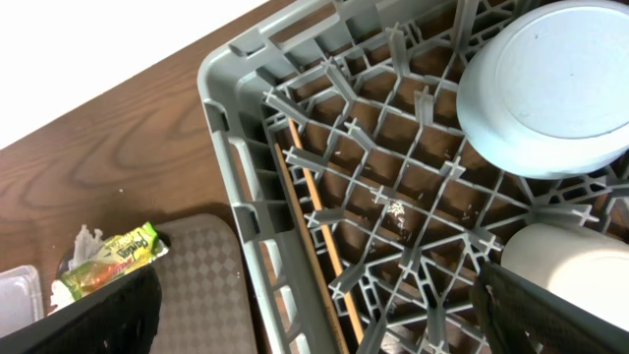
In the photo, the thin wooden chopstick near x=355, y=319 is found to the right of the gripper.
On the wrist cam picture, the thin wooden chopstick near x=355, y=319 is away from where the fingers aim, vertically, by 6.6 in down.
